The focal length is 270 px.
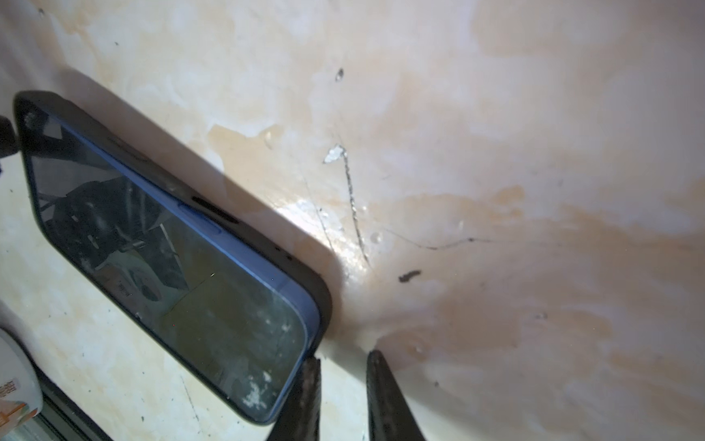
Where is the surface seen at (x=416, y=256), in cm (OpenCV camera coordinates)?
(1.9, 1.0, 8.3)

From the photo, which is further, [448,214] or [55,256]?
[55,256]

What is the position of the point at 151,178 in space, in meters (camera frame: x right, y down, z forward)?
(-0.071, -0.014, 0.092)

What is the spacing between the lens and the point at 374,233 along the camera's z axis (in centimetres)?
8.5

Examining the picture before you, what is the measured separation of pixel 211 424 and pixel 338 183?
13.9 cm

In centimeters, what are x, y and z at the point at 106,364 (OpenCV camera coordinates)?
(-14.9, 8.1, 16.1)

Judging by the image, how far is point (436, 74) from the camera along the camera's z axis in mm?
69

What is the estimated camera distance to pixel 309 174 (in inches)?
3.42

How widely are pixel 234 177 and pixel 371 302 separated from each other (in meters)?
0.06

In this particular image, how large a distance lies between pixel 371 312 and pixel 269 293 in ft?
0.11

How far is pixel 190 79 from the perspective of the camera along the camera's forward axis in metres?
0.09

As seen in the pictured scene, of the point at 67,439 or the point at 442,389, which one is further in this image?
the point at 67,439

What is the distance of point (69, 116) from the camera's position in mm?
100

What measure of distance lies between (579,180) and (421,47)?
0.157ft

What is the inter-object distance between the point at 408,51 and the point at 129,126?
0.11 metres

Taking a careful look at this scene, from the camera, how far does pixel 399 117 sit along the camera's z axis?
2.92 inches

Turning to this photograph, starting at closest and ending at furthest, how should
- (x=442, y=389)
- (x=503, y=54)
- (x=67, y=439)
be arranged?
1. (x=503, y=54)
2. (x=442, y=389)
3. (x=67, y=439)

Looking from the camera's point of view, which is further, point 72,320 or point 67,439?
point 67,439

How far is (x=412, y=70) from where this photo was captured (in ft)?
0.23

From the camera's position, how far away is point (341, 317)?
9.7 cm

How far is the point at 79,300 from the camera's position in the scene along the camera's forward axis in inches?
6.02

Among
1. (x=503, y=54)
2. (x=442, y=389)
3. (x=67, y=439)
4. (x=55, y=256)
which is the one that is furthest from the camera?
(x=67, y=439)

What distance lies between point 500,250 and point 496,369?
3.5 centimetres
